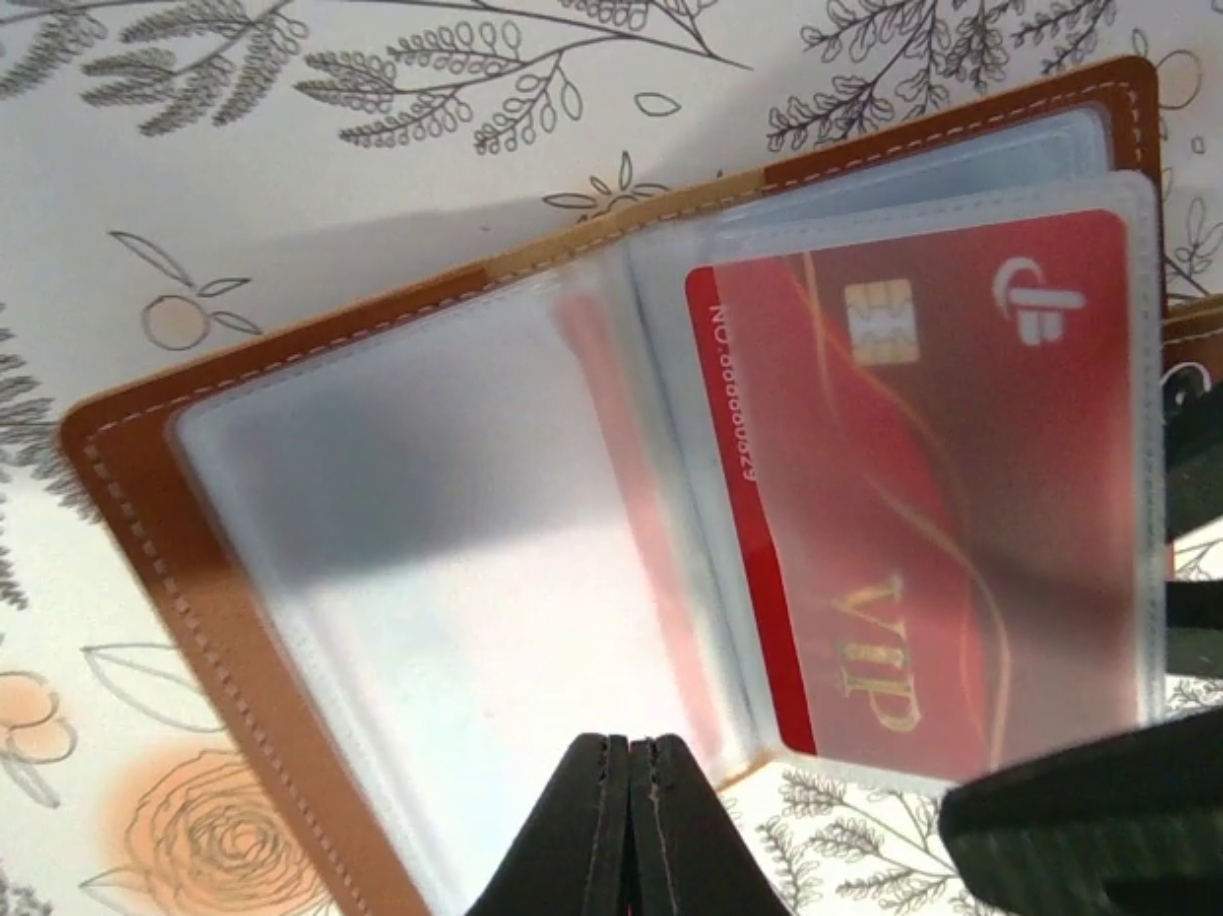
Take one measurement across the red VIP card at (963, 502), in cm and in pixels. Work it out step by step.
Physical size ≈ 5.4 cm
Endpoints: (741, 538), (1137, 474)
Size in the image = √((1137 - 741)² + (538 - 474)²) = 401 px
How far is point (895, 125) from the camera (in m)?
0.129
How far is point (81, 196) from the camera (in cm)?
11.3
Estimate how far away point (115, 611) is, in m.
0.132
